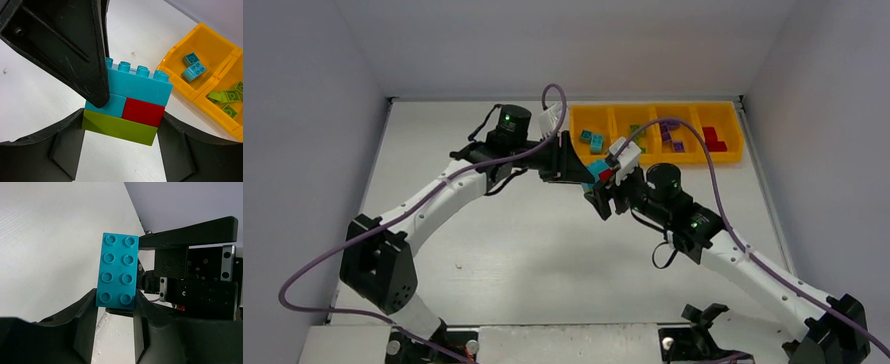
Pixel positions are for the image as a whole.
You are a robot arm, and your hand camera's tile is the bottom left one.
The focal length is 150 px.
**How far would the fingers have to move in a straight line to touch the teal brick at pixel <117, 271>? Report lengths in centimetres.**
2.9 cm

